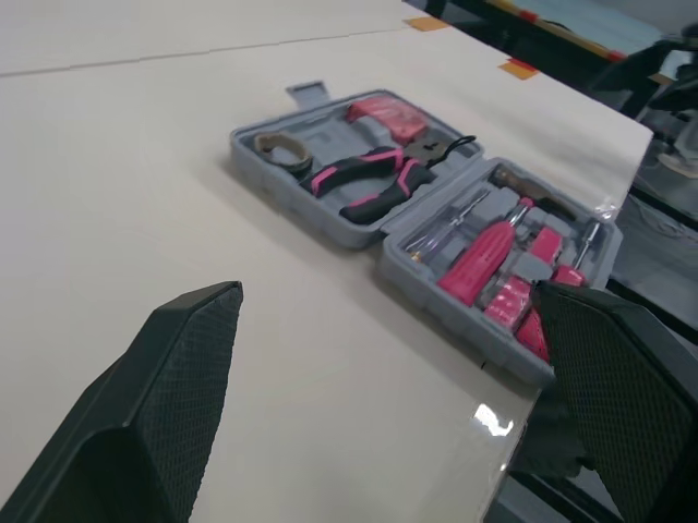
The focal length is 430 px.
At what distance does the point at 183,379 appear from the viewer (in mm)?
68

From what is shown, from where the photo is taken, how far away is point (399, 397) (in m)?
0.18

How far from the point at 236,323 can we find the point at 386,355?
113 mm

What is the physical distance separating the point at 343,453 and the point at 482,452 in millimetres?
60

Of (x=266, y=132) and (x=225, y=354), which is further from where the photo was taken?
(x=266, y=132)

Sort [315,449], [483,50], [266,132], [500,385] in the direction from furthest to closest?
1. [483,50]
2. [266,132]
3. [500,385]
4. [315,449]

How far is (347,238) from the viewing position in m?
0.24

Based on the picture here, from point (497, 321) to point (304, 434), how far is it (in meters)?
0.11

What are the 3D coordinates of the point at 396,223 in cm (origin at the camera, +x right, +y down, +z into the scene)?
(2.7, -2.1, 25.3)

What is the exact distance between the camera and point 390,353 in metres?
0.20

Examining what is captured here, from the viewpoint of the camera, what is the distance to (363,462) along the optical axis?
0.16 meters

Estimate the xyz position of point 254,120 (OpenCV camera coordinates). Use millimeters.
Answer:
(-72, -106, 324)

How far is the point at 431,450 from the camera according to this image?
0.17 m

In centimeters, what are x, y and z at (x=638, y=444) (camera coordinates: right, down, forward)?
(4.4, 2.8, 6.5)

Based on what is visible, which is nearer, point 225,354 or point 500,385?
point 225,354

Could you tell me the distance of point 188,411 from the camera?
6.9 centimetres

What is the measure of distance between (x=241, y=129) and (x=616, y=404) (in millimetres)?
260

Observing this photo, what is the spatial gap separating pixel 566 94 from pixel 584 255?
47.4cm

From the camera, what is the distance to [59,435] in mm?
56

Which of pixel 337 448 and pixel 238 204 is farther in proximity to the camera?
pixel 238 204

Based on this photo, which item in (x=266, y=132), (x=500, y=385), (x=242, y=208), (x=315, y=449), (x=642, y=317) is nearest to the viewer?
(x=642, y=317)

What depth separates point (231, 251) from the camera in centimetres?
21.8
